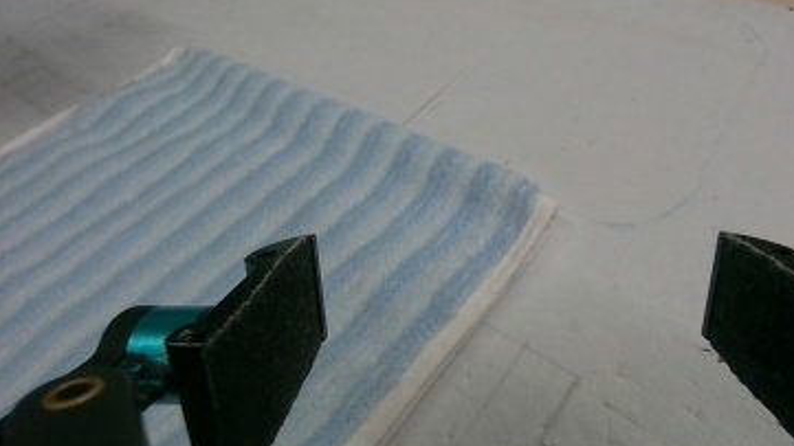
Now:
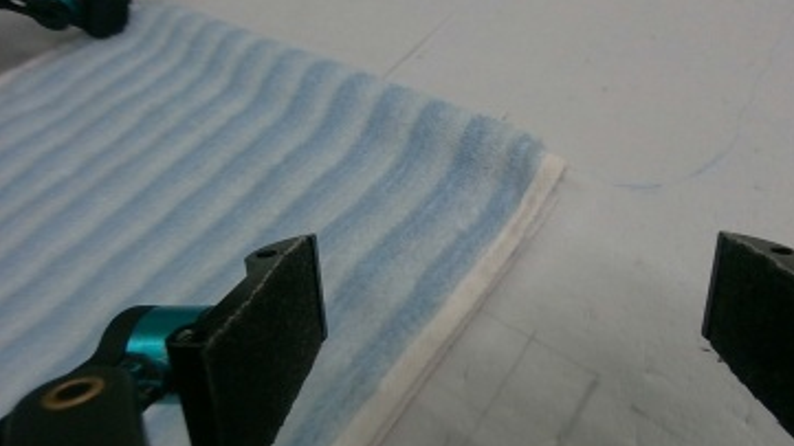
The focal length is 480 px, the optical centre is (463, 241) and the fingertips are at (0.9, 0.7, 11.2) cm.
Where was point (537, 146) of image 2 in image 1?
[534, 189]
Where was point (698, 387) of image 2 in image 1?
[659, 388]
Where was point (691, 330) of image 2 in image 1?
[656, 343]
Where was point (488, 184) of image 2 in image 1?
[493, 219]
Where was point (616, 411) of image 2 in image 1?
[592, 406]
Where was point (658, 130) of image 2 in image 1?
[635, 179]
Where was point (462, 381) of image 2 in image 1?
[467, 379]
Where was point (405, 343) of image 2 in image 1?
[422, 346]
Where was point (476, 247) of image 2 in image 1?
[482, 270]
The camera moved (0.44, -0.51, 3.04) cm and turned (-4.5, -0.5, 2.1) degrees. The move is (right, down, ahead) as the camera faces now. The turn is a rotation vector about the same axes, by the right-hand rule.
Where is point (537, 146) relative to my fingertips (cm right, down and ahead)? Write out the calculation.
Match in image 1: (534, 189)
Lens distortion: small
Without the rotation = (534, 189) rotated by (4.5, 0.5, -2.1) degrees = (536, 148)
Parallax in y = 148 − 146 = 2 px, too small to triangulate
Depth ≈ 17.0 cm
Right of the camera = (x − centre x) × depth ÷ focal length = (537 − 463) × 17.0 ÷ 480 = 2.6 cm
Down from the camera = (y − centre y) × depth ÷ focal length = (146 − 241) × 17.0 ÷ 480 = -3.4 cm
From the fingertips = (right, down, depth) − fingertips = (2.6, -3.4, 17.0) − (0.9, 0.7, 11.2) = (1.7, -4.1, 5.8) cm
Would the fingertips close on that exact spot? no
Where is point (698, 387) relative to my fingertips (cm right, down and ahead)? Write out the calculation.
Match in image 1: (659, 388)
Lens distortion: small
Without the rotation = (659, 388) rotated by (4.5, 0.5, -2.1) degrees = (664, 341)
Parallax in y = 341 − 387 = -46 px
Pixels from centre = 341 − 241 = 100 px
Depth = (focal length × move down − pixels from centre × move ahead) ÷ parallax = (480 × (-0.51) − 100 × 3.04) ÷ (-46) = (-244.8 − 304) ÷ (-46) = -548.8 ÷ (-46) = 11.9 cm
Right of the camera = (x − centre x) × depth ÷ focal length = (698 − 463) × 11.9 ÷ 480 = 5.8 cm
Down from the camera = (y − centre y) × depth ÷ focal length = (387 − 241) × 11.9 ÷ 480 = 3.6 cm
From the fingertips = (right, down, depth) − fingertips = (5.8, 3.6, 11.9) − (0.9, 0.7, 11.2) = (4.9, 2.9, 0.7) cm
Would the fingertips close on that exact spot? no
